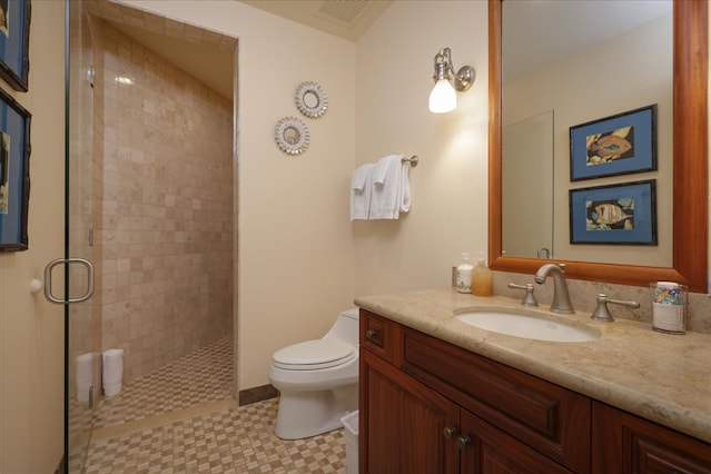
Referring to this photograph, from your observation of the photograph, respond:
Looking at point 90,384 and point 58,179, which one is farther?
point 90,384

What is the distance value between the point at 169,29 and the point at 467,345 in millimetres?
2290

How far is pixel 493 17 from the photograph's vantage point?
132cm

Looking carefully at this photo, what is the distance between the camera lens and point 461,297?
124 centimetres

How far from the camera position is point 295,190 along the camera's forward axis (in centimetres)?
214

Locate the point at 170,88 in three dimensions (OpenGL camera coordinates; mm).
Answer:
(-1517, 1221, -2625)

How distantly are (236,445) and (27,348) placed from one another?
1.01 meters

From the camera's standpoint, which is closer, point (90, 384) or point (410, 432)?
point (410, 432)

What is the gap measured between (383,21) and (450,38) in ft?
2.32

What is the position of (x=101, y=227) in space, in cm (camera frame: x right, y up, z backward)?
(-171, 6, -215)

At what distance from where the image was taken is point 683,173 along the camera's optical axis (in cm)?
82

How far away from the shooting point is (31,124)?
100 cm

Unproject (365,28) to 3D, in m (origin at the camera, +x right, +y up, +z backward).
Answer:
(0.07, 1.43, -2.19)

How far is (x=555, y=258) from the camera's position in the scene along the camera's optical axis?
1.11m

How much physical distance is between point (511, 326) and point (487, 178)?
61 centimetres

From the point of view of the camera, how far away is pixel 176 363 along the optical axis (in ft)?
8.64

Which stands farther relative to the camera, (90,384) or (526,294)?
(90,384)

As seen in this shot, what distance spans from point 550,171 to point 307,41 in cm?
183

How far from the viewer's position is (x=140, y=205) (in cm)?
241

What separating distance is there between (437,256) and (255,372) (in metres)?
1.35

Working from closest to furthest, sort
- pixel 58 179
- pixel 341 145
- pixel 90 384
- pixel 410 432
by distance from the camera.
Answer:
1. pixel 410 432
2. pixel 58 179
3. pixel 90 384
4. pixel 341 145

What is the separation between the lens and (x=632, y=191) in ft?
3.04

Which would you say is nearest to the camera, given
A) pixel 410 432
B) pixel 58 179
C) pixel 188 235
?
pixel 410 432
